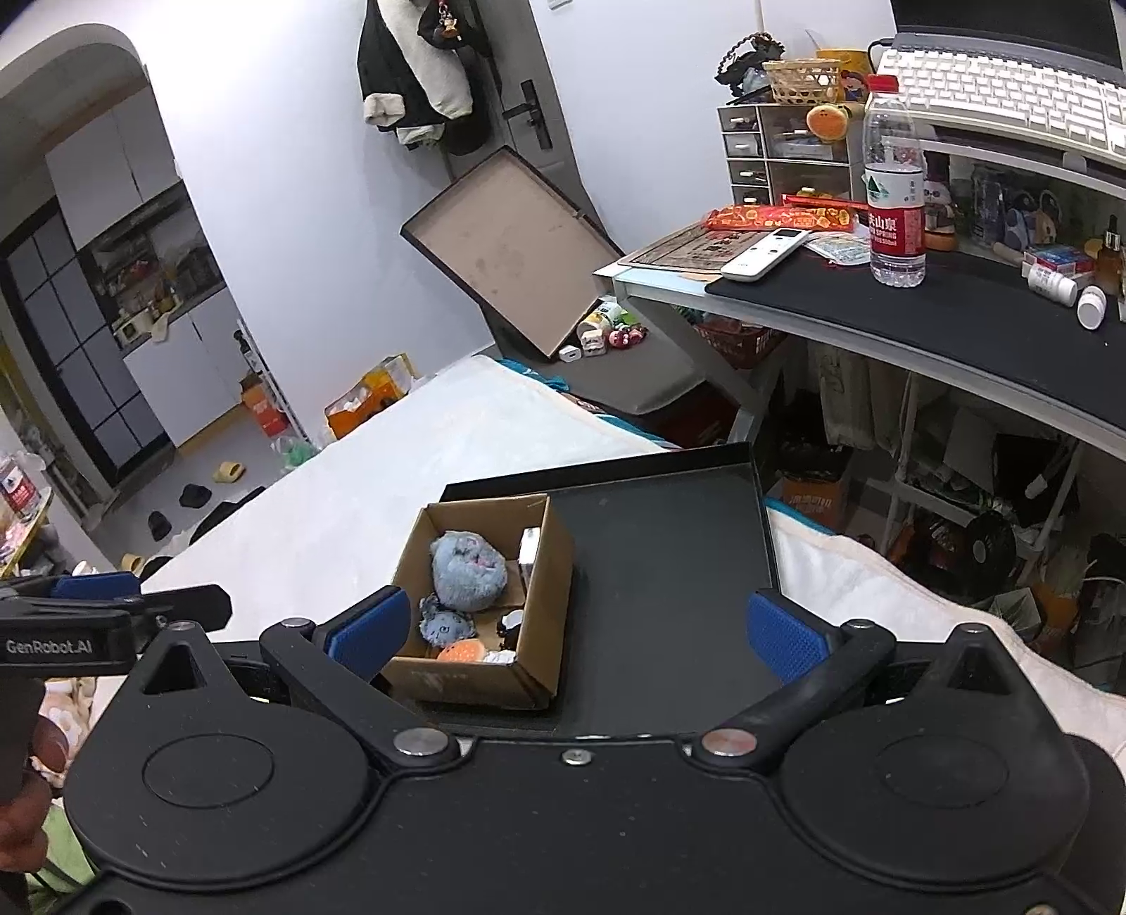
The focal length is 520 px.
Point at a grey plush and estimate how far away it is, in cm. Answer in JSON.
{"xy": [471, 576], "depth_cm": 51.4}
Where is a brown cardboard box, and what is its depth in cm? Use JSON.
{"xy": [529, 681], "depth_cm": 41.5}
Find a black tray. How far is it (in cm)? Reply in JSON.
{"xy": [674, 551], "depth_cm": 55.8}
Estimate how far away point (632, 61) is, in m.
0.87
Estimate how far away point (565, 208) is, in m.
1.12
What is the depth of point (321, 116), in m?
1.33
